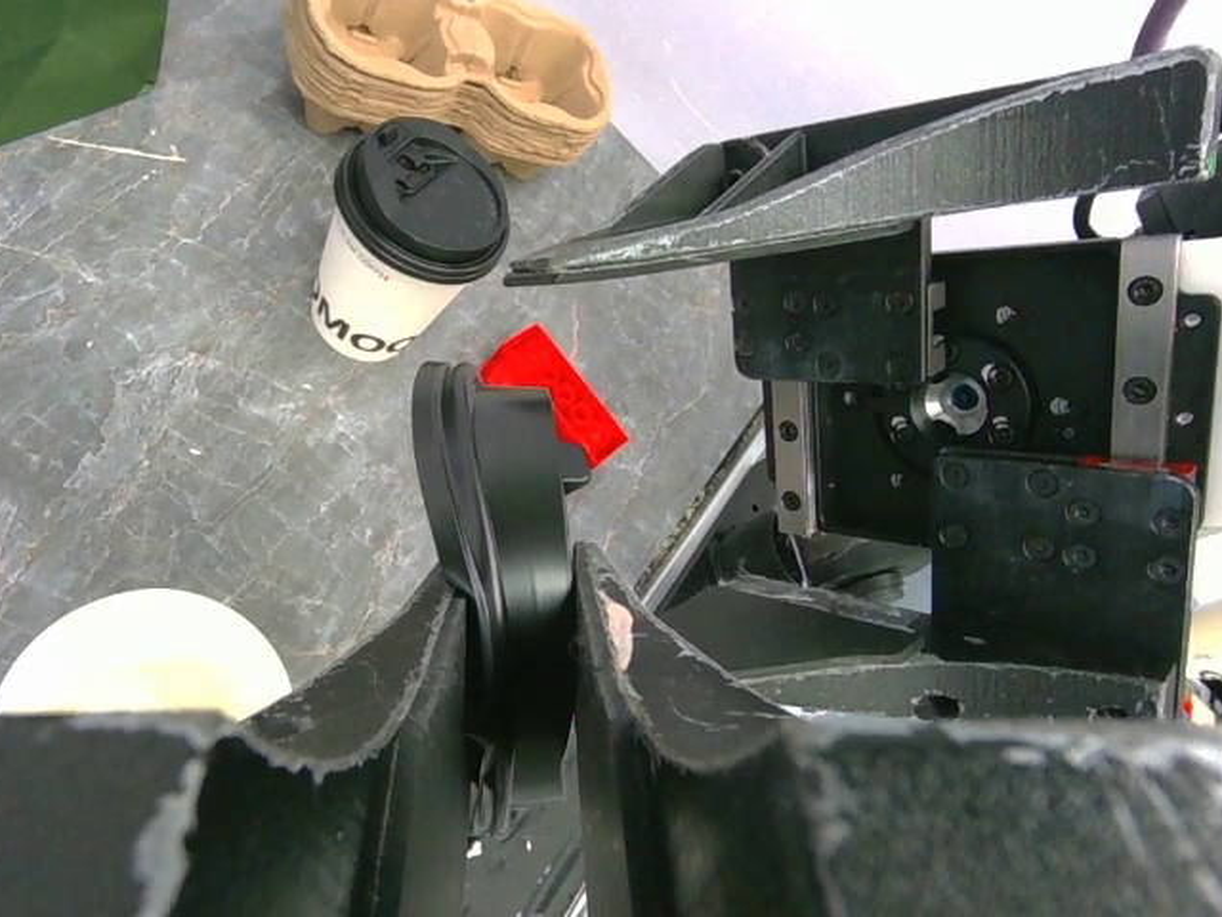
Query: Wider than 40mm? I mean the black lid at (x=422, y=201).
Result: yes
